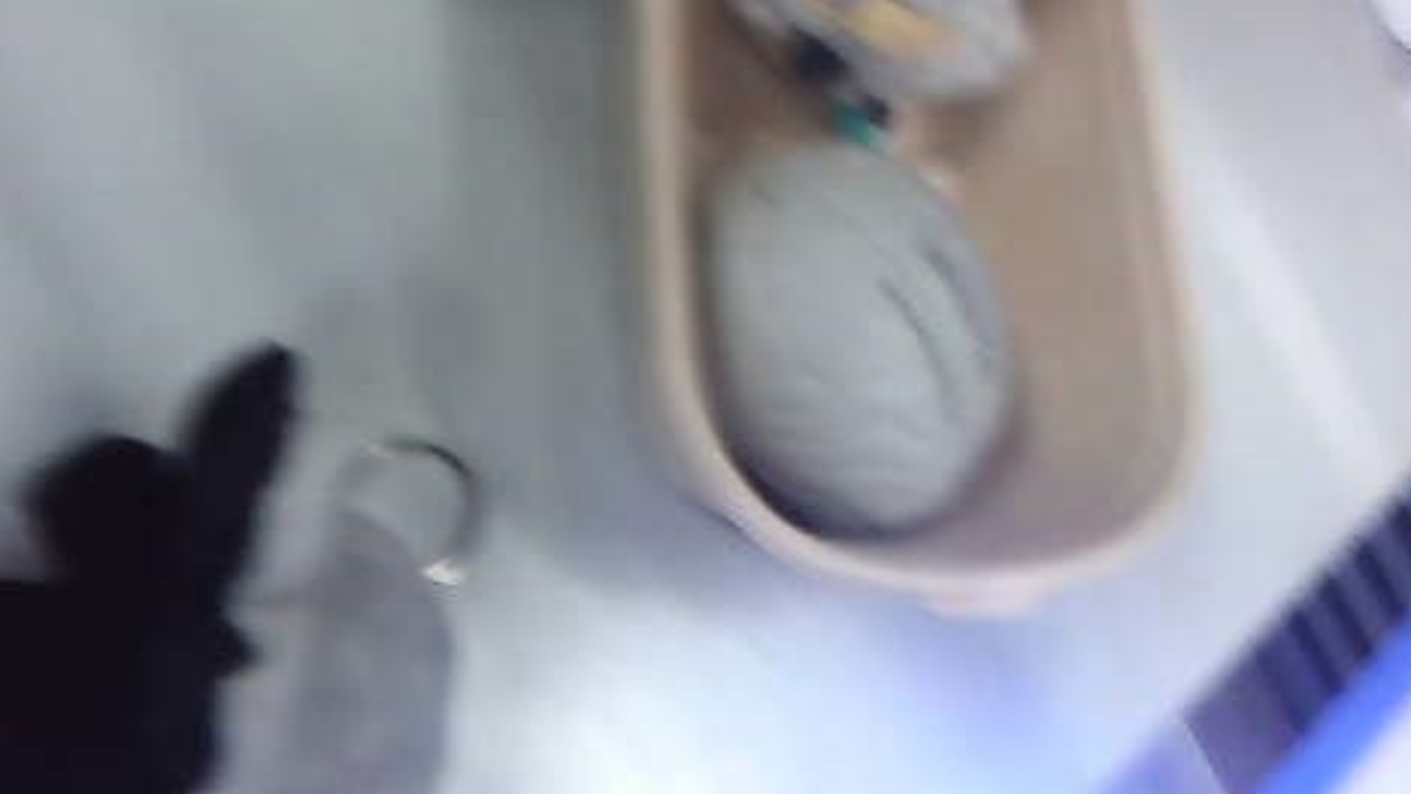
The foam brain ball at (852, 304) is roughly 2.1 inches across.
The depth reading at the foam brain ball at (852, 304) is 9.1 inches.
